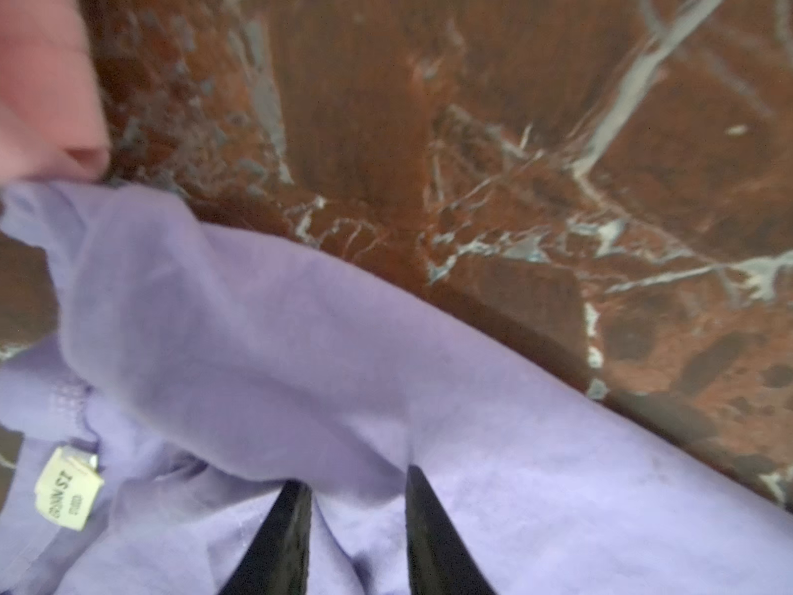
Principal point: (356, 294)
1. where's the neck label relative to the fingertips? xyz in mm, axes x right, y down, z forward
(-87, 4, 8)
